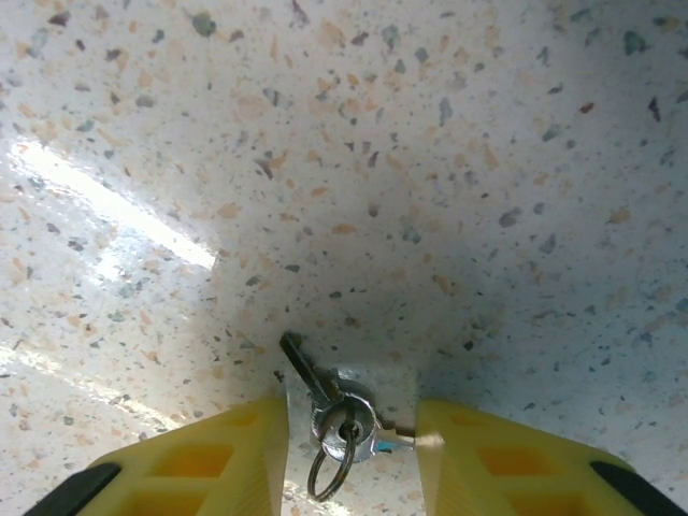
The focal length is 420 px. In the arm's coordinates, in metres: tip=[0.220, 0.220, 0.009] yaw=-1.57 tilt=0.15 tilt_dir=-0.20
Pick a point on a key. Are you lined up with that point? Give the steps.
Key: pixel (326, 395)
Where the gripper would land: (351, 418)
Gap right in the image ≈ -0.005 m
Gap up in the image ≈ 0.006 m
Image right, in the arm's axes = (cos(yaw), sin(yaw)) = (cos(-1.57), sin(-1.57)) = (0.001, -1.000)
Image up, in the arm's axes = (-sin(yaw), cos(yaw)) = (1.000, 0.001)
Move = gap right × image right + gap up × image up = -0.005 × (0.001, -1.000) + 0.006 × (1.000, 0.001) = (0.006, 0.005) m
Target = tip + move = (0.220, 0.220) + (0.006, 0.005) = (0.226, 0.225) m
Length of the move = √(0.006² + 0.005²) = 0.008 m
Lined up (within 0.02 m)? 0.008 < 0.02, so yes
